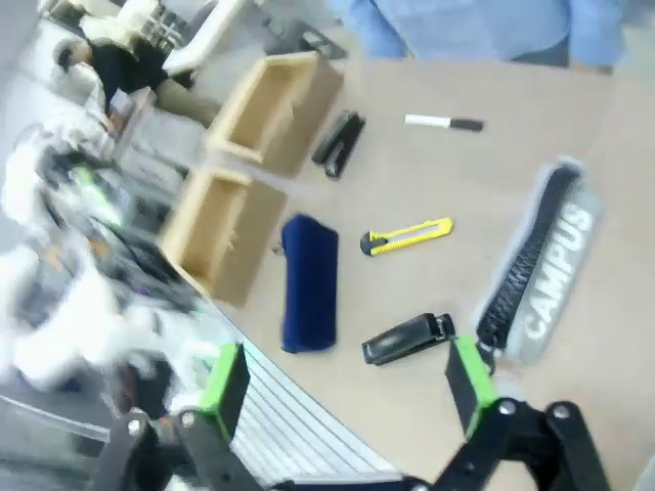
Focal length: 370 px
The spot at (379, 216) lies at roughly 21.9 inches from the camera.
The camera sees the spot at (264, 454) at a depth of 30.1 inches.
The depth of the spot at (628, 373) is 10.7 inches.
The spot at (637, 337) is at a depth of 10.9 inches.
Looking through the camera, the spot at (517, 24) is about 16.7 inches away.
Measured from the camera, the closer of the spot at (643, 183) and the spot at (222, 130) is the spot at (643, 183).
